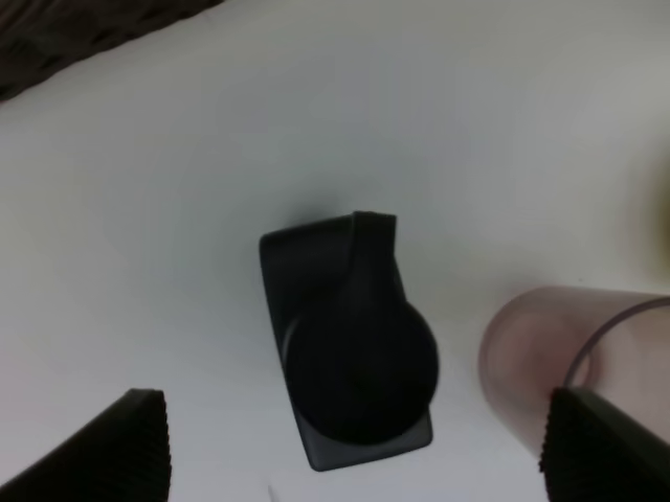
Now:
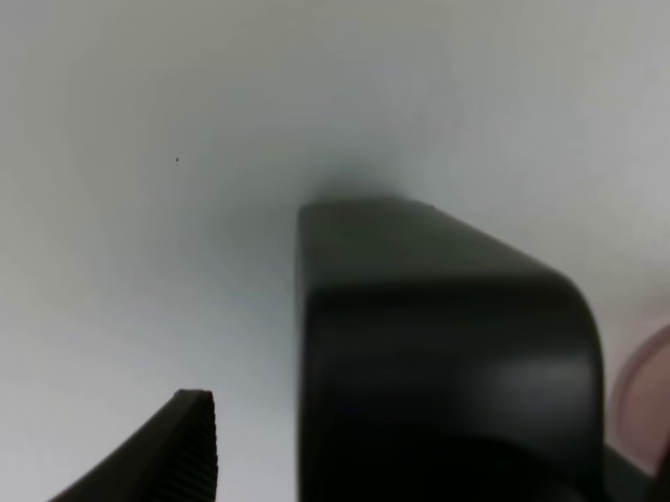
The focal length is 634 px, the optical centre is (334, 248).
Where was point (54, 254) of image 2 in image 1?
[113, 266]
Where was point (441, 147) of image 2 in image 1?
[360, 191]
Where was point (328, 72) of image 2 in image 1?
[286, 146]
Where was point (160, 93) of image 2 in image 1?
[182, 162]
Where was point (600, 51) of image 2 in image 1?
[454, 129]
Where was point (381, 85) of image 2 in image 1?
[320, 153]
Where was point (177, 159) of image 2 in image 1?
[192, 203]
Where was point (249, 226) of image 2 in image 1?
[238, 244]
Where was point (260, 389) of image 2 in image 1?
[247, 356]
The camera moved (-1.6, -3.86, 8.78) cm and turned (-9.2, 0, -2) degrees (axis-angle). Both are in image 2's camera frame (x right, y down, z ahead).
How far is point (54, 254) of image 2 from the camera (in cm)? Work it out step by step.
In image 1: (113, 266)
Lens distortion: small
With the camera's turn undone = (113, 266) rotated by (9.2, 0, 2) degrees = (112, 156)
Parallax in y = 156 − 254 = -98 px
Pixels from centre = 156 − 248 = -92 px
Depth = (focal length × move down − pixels from centre × move ahead) / parallax = (634 × (-3.86) − (-92) × 8.78) / (-98) = (-2447.24 − (-807.76)) / (-98) = -1639.48 / (-98) = 16.7 cm
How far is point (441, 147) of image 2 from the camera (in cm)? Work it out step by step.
In image 1: (360, 191)
Lens distortion: small
With the camera's turn undone = (360, 191) rotated by (9.2, 0, 2) degrees = (365, 87)
Parallax in x = 365 − 441 = -76 px
Pixels from centre = 365 − 334 = 31 px
Depth = (focal length × move right − pixels from centre × move ahead) / parallax = (634 × (-1.6) − 31 × 8.78) / (-76) = (-1014.4 − 272.18) / (-76) = -1286.58 / (-76) = 16.9 cm
